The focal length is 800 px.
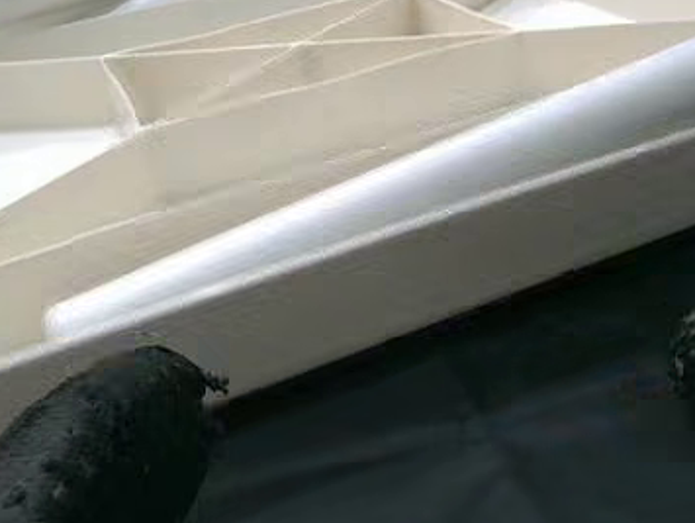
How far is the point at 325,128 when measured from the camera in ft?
0.846

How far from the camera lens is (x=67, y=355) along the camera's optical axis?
0.145m

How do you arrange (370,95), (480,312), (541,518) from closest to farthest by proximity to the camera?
(541,518)
(480,312)
(370,95)

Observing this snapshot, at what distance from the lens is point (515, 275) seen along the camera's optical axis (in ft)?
0.607

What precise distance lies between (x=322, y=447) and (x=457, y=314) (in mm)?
47

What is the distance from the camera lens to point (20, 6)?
1.241ft

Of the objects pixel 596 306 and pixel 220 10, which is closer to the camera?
pixel 596 306

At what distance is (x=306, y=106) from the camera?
0.253m

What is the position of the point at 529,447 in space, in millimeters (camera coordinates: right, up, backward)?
(40, -41, -169)

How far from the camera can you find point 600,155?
0.169m

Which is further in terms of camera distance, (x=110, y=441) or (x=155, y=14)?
(x=155, y=14)

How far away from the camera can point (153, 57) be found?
335 millimetres

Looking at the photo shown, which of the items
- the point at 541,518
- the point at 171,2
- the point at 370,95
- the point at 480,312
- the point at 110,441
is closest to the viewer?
the point at 110,441

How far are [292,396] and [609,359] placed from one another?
0.251 feet

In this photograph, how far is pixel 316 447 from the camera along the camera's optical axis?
17.6 centimetres

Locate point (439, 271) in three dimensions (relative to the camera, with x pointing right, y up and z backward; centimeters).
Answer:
(2.1, -0.3, -17.9)

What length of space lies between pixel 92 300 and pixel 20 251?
0.147 feet

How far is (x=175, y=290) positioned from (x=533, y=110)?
0.087 meters

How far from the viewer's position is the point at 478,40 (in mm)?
278

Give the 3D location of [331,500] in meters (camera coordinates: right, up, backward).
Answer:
(-0.003, -0.050, -0.164)

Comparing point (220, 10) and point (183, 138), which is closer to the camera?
point (183, 138)

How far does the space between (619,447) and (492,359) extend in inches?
1.46

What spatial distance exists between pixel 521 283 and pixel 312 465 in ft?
0.216
